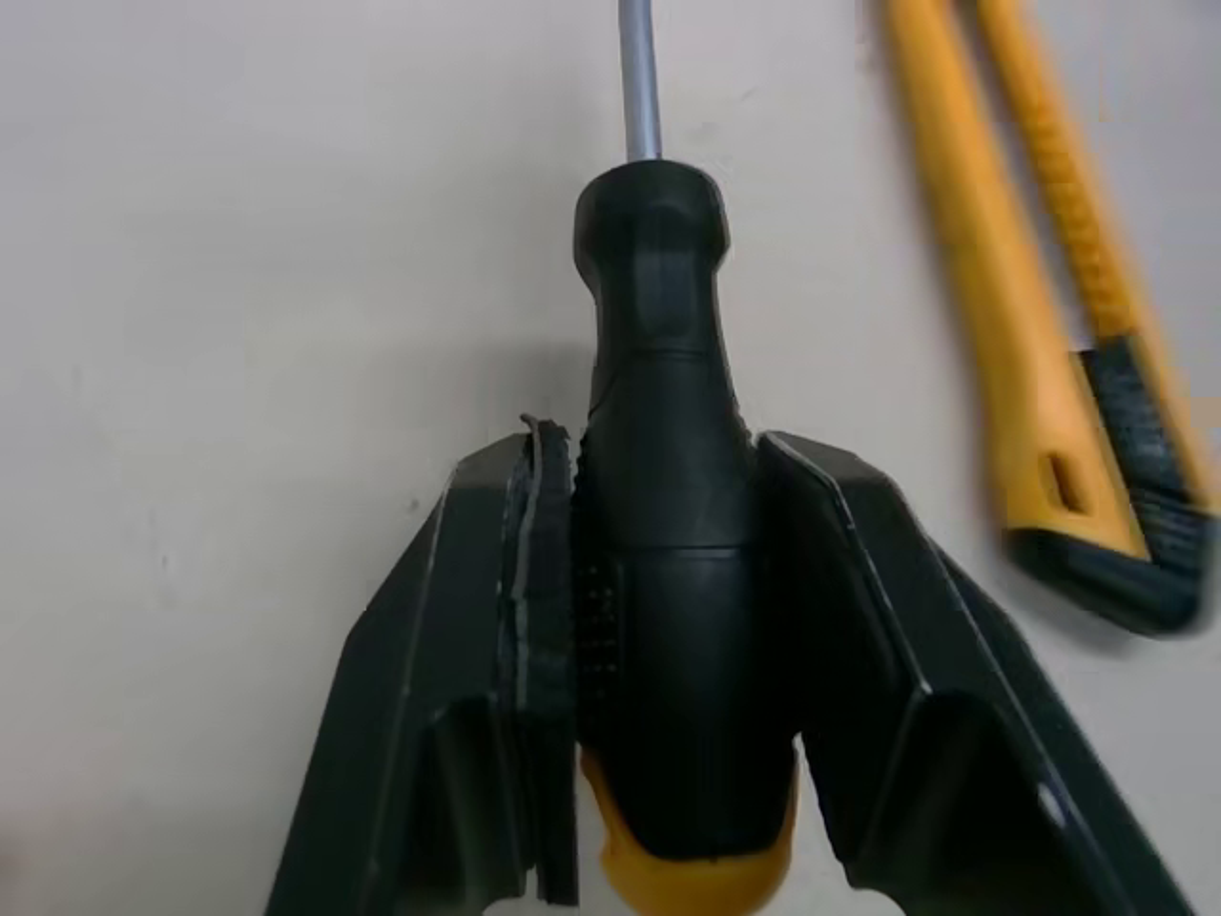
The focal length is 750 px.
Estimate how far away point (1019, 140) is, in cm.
14.8
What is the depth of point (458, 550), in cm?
6.5
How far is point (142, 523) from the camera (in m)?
0.109
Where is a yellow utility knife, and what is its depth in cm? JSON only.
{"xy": [1096, 458], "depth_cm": 12.0}
